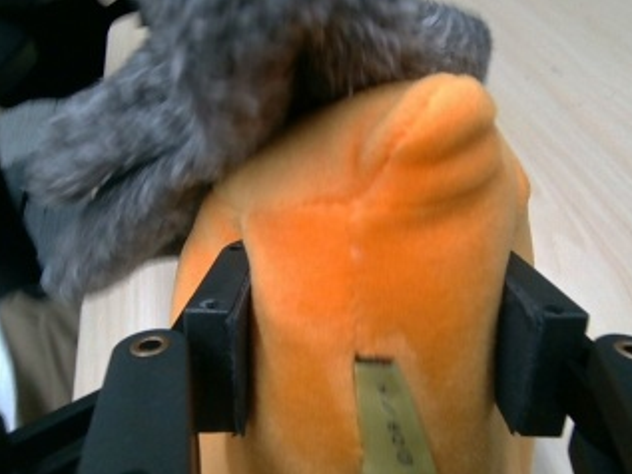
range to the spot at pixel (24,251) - 18 inches.
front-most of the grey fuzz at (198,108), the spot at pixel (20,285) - The grey fuzz at (198,108).
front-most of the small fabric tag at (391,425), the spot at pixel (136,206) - The small fabric tag at (391,425).
